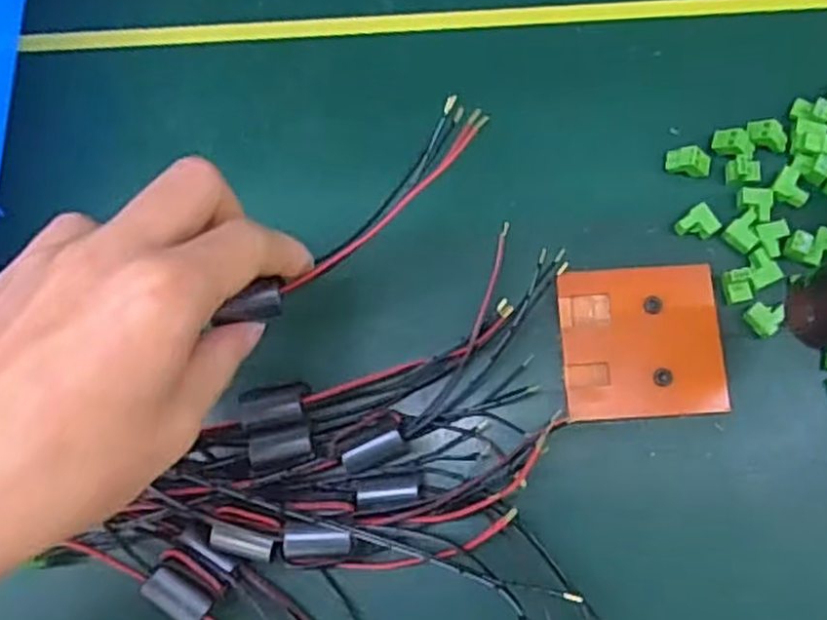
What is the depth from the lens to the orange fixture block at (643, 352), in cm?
38.0
